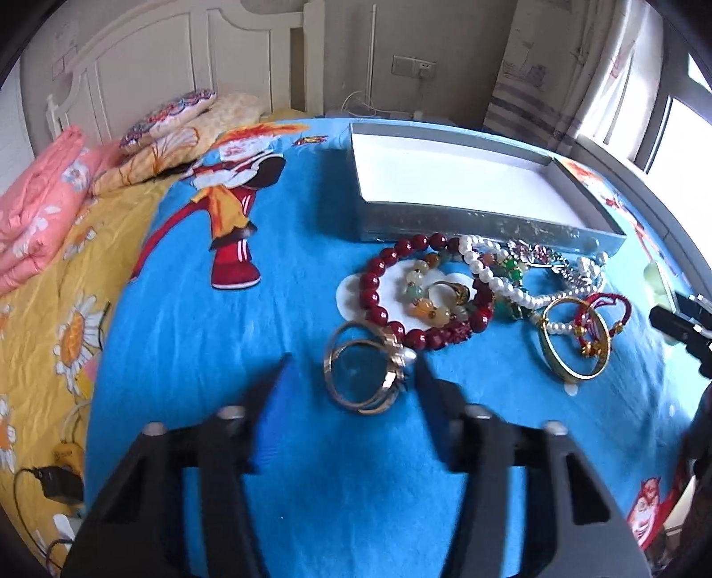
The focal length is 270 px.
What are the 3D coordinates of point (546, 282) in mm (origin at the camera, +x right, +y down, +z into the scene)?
(142, -7, 168)

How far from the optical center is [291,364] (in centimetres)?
11.4

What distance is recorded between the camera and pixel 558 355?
0.433 ft

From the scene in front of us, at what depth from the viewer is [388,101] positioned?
885mm

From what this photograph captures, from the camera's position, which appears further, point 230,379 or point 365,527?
point 230,379

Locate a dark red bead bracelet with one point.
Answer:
(374, 283)

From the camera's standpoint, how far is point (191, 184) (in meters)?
0.23

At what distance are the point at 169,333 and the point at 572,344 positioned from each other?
9.82 inches

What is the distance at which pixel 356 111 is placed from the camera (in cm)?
85.3

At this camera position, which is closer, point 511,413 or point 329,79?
point 511,413

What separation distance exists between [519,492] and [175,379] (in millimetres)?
183

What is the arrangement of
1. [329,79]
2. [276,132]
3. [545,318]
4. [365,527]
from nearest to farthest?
[365,527] < [545,318] < [276,132] < [329,79]

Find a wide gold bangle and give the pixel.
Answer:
(574, 343)

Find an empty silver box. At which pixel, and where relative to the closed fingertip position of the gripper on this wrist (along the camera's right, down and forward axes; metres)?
(490,222), offset (0.092, -0.082, 0.036)

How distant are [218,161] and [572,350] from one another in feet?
1.24

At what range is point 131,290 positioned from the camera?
149 mm

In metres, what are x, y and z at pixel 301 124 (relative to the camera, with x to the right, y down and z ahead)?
(-0.078, -0.247, 0.342)

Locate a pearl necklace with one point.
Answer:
[503, 285]

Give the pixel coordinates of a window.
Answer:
(677,134)

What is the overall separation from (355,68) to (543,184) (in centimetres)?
88.3

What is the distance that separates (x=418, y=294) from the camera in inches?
5.89

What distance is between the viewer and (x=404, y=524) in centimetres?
8.3
